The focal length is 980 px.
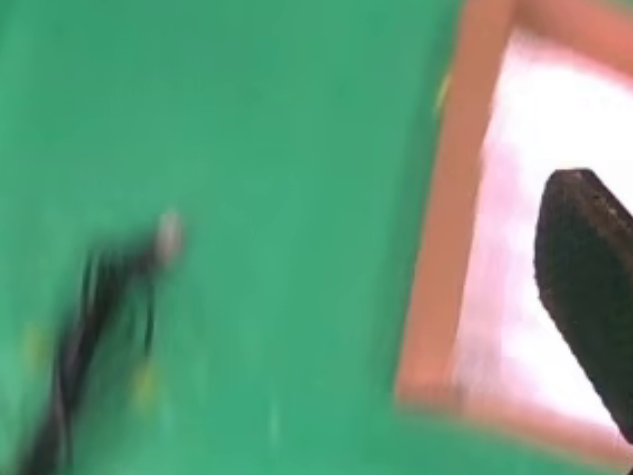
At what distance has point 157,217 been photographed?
1.544ft

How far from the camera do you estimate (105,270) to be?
45.4 centimetres

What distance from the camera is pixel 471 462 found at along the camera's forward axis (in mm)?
537

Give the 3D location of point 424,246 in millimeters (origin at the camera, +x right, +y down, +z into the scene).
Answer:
(56, 4, 543)

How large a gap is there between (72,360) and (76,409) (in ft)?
0.07

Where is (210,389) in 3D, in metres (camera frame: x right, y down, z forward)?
(-0.052, 0.072, 0.472)

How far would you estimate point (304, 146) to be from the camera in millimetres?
516

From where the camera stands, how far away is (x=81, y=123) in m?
0.46

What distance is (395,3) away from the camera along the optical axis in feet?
1.83

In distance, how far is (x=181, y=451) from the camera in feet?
1.51

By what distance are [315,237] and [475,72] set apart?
0.460ft

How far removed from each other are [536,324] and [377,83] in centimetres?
15.8

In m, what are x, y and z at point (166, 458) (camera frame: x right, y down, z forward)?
(-0.071, 0.102, 0.457)

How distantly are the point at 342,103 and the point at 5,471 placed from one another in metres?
0.26

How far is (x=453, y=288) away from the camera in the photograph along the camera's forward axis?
53.1cm

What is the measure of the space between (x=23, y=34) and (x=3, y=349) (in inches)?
5.90

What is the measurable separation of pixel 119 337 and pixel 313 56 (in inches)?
7.31

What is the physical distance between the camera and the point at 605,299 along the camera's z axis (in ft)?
0.45
